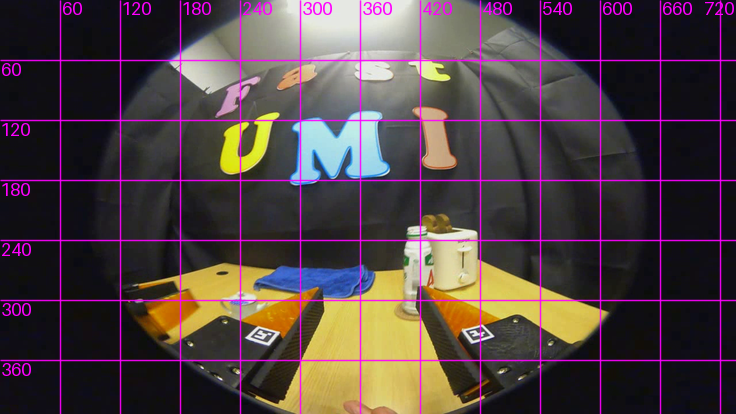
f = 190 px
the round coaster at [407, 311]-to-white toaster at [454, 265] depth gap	68 mm
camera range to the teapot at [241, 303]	223 mm
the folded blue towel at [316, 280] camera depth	479 mm
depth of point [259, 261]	650 mm
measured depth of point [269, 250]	641 mm
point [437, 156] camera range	636 mm
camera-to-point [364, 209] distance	621 mm
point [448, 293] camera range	388 mm
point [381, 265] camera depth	635 mm
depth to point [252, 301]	245 mm
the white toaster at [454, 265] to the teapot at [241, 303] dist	462 mm
